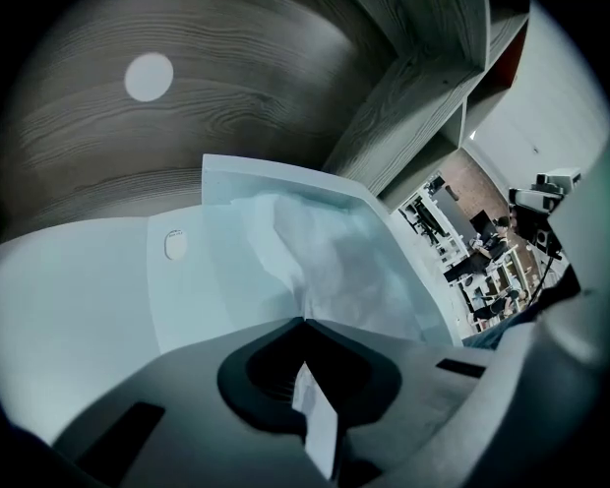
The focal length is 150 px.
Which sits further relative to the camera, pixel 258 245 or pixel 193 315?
pixel 258 245

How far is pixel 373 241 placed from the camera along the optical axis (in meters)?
0.179

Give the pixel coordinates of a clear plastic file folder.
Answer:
(109, 291)

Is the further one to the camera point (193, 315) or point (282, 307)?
point (282, 307)

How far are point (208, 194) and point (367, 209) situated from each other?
0.186 metres

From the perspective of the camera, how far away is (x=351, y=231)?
17.8cm

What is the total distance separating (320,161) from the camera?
28.7 cm

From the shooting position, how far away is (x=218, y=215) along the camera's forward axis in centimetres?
14.2

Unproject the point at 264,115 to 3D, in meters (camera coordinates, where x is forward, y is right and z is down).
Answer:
(0.160, -0.054, -0.173)

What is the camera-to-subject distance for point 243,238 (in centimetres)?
14.0

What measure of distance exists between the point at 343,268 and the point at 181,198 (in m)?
0.195

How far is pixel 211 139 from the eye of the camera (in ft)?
0.492

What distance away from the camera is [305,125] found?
0.202 m

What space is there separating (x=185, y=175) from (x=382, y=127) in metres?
0.300

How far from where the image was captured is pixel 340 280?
0.145 meters

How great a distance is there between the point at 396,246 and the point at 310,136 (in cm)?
22.2

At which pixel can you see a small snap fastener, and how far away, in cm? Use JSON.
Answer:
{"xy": [174, 244], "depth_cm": 10.3}

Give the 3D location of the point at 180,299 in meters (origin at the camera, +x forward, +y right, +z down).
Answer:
(0.086, -0.091, 0.041)

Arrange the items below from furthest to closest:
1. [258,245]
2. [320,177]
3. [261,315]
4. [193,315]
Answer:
[320,177], [258,245], [261,315], [193,315]
